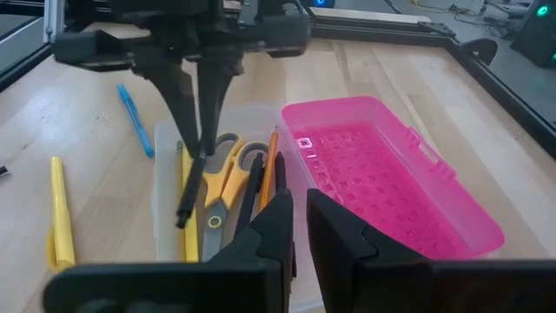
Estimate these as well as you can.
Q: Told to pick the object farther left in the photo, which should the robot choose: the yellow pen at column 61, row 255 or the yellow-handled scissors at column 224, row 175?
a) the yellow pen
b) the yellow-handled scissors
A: a
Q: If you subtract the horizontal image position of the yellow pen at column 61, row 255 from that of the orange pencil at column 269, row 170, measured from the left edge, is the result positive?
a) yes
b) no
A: a
